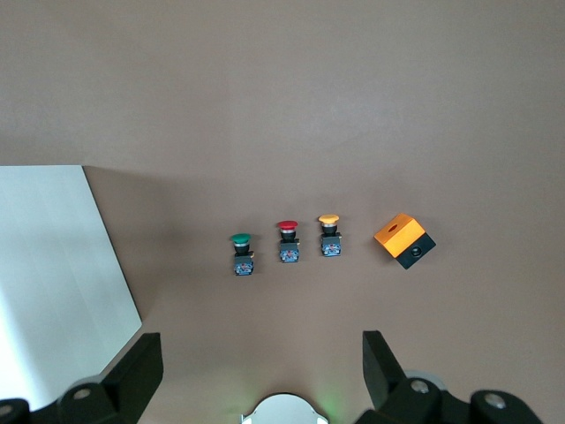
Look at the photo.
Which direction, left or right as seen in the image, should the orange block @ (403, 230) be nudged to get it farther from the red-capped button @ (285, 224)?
Right
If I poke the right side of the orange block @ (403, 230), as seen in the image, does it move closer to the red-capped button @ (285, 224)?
Yes
